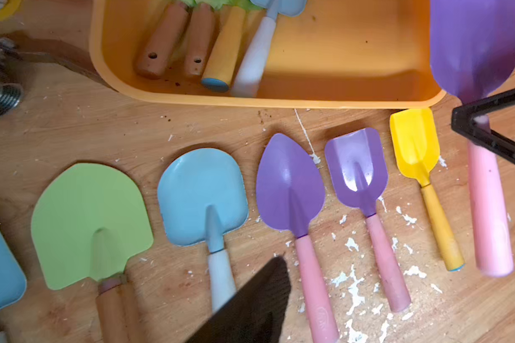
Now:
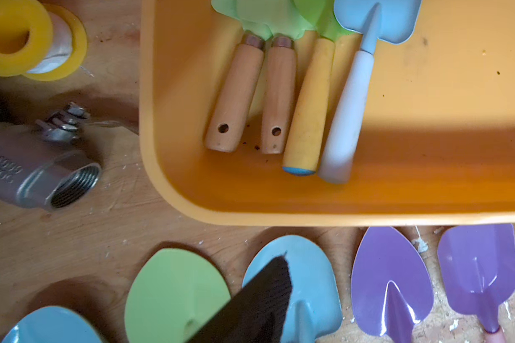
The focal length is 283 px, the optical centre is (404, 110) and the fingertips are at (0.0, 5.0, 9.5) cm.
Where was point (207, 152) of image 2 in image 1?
[137, 73]
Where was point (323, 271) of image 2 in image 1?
[233, 177]
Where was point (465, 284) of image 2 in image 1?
[349, 182]
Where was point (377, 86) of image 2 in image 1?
[278, 44]
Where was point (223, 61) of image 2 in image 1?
[153, 17]
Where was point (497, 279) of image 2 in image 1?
[371, 176]
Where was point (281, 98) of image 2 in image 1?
[202, 40]
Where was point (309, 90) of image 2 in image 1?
[226, 33]
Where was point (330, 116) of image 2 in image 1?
[242, 53]
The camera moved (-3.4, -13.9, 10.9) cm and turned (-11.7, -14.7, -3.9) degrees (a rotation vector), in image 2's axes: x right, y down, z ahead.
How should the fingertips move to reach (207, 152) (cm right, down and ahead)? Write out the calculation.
Match in image 1: (137, 73)
Lens distortion: small
Without the rotation = (137, 73) rotated by (11.7, 14.7, 3.9) degrees = (245, 10)
Parallax in y = 10 - 152 = -142 px
Pixels from centre = 10 - 110 = -100 px
Depth = (focal length * move down - pixels from centre * move ahead) / parallax = (283 * (-13.9) - (-100) * 10.9) / (-142) = (-3933.7 - (-1090)) / (-142) = -2843.7 / (-142) = 20.0 cm
Right of the camera ~ -13.9 cm
Down from the camera ~ 2.8 cm
From the fingertips = (right, down, depth) - fingertips = (-13.9, 2.8, 20.0) - (0.0, 5.0, 9.5) = (-13.9, -2.2, 10.5) cm
Between the fingers? no
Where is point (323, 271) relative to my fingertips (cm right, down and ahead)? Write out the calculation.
Match in image 1: (233, 177)
Lens distortion: small
Without the rotation = (233, 177) rotated by (11.7, 14.7, 3.9) degrees = (321, 106)
Parallax in y = 106 - 271 = -165 px
Pixels from centre = 106 - 110 = -4 px
Depth = (focal length * move down - pixels from centre * move ahead) / parallax = (283 * (-13.9) - (-4) * 10.9) / (-165) = (-3933.7 - (-43.6)) / (-165) = -3890.1 / (-165) = 23.6 cm
Right of the camera ~ -6.7 cm
Down from the camera ~ 12.6 cm
From the fingertips = (right, down, depth) - fingertips = (-6.7, 12.6, 23.6) - (0.0, 5.0, 9.5) = (-6.7, 7.6, 14.1) cm
Between the fingers? no
